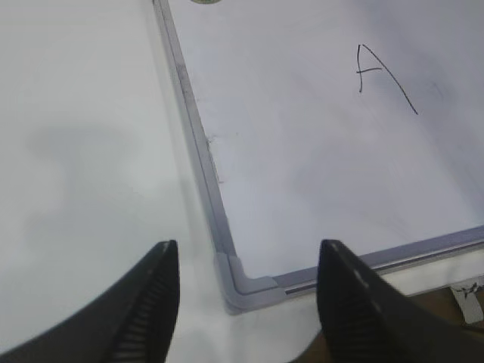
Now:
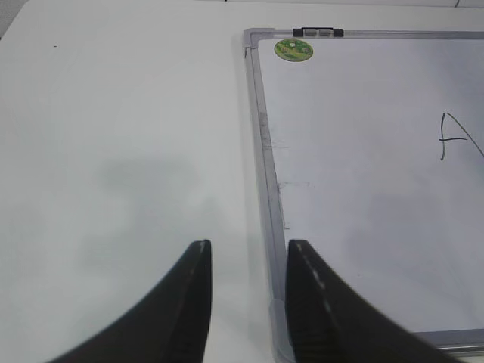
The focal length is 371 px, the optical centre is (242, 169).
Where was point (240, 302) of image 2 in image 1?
[183, 262]
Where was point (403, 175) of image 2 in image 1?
[326, 112]
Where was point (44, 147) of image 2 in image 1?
out of view
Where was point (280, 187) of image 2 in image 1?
[210, 141]
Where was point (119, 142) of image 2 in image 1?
[22, 116]
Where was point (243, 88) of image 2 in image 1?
[155, 39]
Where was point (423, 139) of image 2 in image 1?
[341, 73]
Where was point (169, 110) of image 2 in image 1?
[75, 72]
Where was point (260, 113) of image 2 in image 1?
[178, 65]
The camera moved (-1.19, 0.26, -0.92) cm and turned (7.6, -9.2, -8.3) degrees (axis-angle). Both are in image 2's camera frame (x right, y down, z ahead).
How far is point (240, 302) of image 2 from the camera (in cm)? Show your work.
In image 1: (183, 262)
Lens distortion: small
Without the rotation = (183, 262) rotated by (-7.6, 9.2, 8.3) degrees = (225, 309)
Parallax in x = 225 - 240 = -15 px
Pixels from centre = 225 - 242 = -17 px
Depth = (focal length * move right - pixels from centre * move ahead) / parallax = (371 * (-1.19) - (-17) * (-0.92)) / (-15) = (-441.49 - 15.64) / (-15) = -457.13 / (-15) = 30.5 cm
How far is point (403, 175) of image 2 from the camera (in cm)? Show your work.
In image 1: (326, 112)
Lens distortion: small
Without the rotation = (326, 112) rotated by (-7.6, 9.2, 8.3) degrees = (395, 178)
Parallax in x = 395 - 403 = -8 px, too small to triangulate
Depth ≈ 39.3 cm
